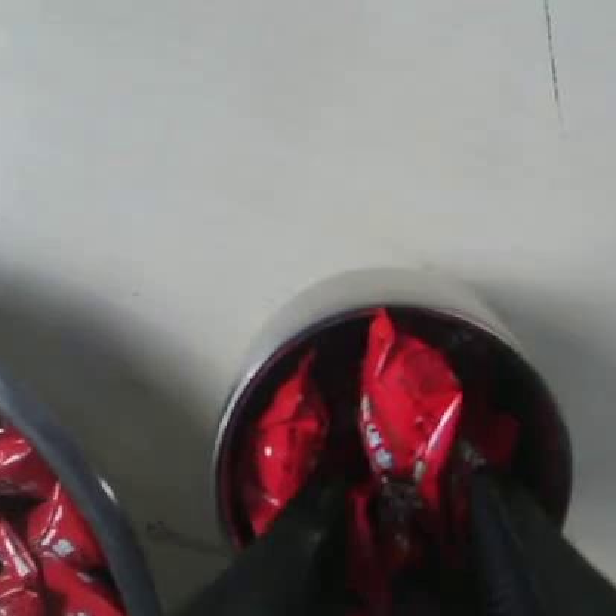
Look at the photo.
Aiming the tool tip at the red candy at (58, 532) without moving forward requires 9 cm to the left and 5 cm down.
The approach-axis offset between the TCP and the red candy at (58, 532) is 6 cm.
